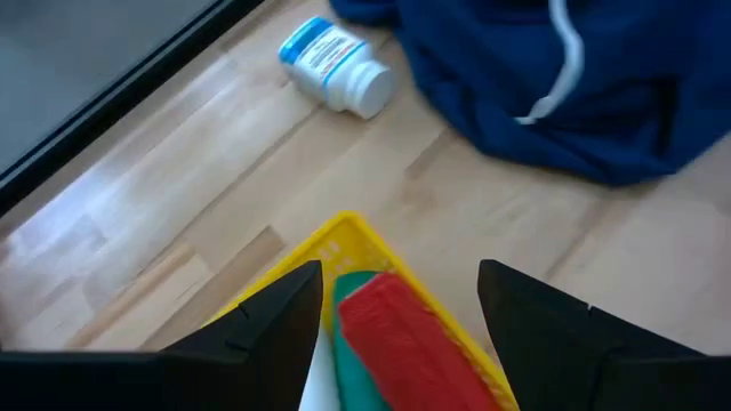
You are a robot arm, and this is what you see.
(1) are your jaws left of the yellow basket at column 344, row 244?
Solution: No.
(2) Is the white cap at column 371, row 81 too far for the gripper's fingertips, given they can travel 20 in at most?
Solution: No.
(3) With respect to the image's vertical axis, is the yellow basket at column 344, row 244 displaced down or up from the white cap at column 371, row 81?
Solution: Down.
